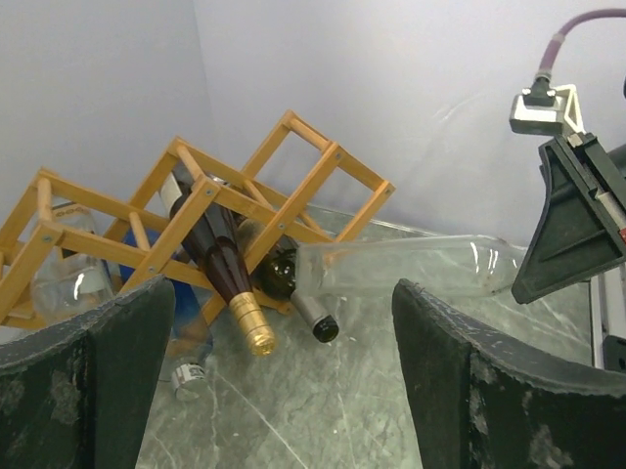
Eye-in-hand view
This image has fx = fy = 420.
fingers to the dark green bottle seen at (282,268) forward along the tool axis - 0.222 m
